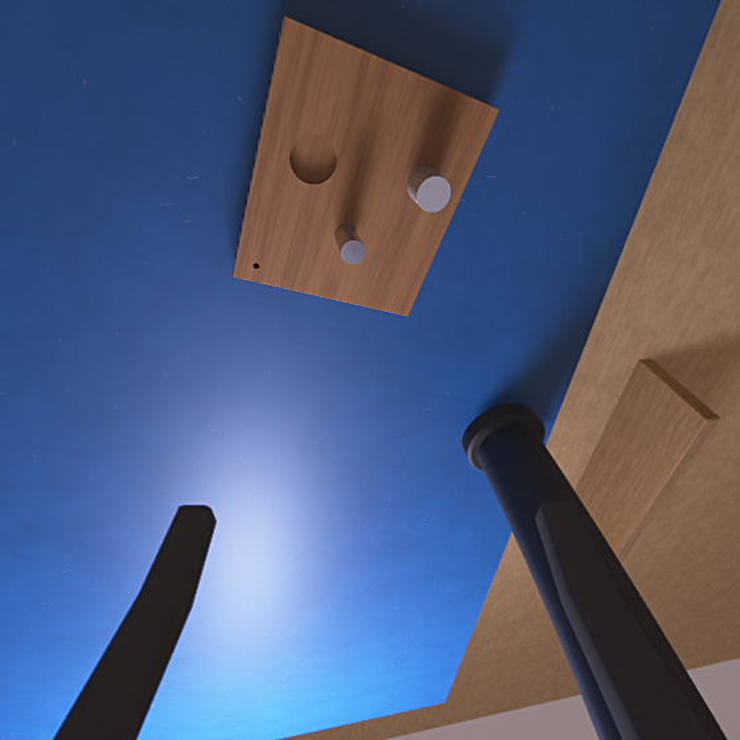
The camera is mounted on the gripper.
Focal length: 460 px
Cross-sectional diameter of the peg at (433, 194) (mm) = 23
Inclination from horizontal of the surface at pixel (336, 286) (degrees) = 0
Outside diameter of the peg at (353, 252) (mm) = 16
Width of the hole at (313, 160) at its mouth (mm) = 30
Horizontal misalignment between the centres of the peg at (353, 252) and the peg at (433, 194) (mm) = 63
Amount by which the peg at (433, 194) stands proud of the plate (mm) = 26
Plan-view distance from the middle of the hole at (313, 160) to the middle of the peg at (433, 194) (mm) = 76
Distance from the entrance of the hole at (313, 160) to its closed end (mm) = 5
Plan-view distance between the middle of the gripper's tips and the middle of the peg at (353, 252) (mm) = 34
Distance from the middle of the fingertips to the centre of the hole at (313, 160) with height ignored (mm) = 33
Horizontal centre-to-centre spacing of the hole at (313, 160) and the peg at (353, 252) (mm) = 54
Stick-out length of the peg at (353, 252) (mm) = 32
